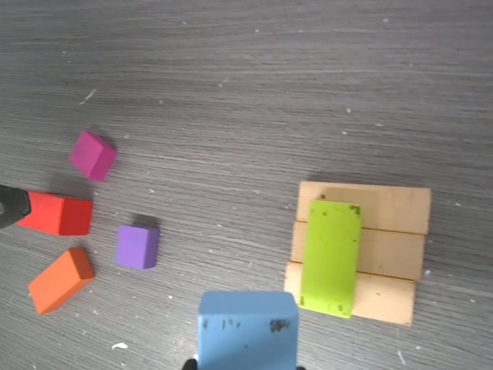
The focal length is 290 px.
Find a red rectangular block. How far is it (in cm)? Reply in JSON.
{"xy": [59, 214], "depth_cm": 23.1}
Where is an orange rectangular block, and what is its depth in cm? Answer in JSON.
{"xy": [61, 280], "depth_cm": 24.7}
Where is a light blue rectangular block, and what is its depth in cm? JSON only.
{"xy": [246, 326], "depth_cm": 7.9}
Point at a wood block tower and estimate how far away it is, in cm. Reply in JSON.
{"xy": [376, 251], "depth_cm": 16.8}
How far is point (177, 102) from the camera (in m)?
0.235
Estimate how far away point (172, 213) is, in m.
0.232
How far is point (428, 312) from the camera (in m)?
0.170
